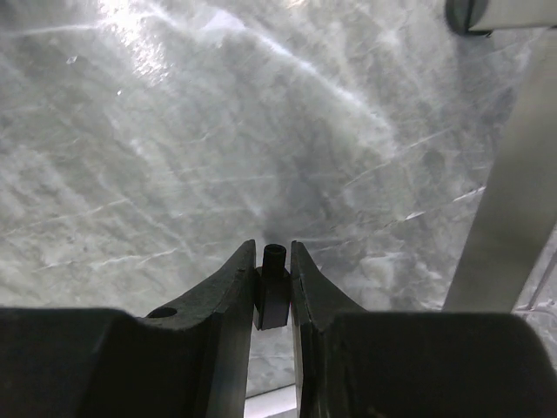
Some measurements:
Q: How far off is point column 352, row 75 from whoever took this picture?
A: About 5.5 inches from the camera.
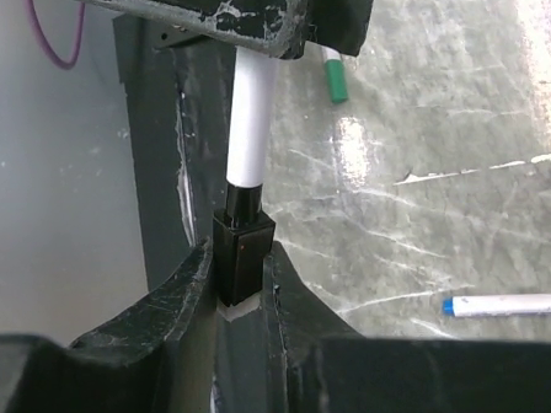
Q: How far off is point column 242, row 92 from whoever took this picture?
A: About 4.2 inches from the camera.
